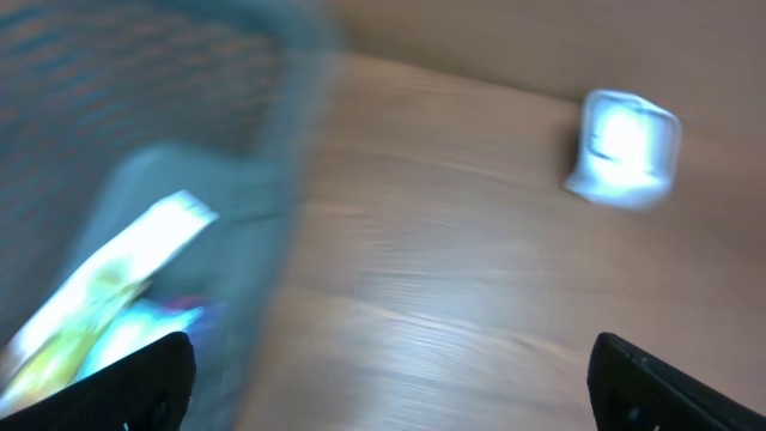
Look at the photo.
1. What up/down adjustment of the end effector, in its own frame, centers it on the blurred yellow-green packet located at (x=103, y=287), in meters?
down 0.168
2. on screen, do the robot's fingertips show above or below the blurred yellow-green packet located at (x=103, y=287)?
below
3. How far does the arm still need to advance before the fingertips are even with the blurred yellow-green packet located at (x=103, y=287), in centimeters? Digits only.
25.2
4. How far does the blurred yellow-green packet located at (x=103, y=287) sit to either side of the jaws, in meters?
left 0.290
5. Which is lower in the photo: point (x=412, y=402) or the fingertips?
point (x=412, y=402)
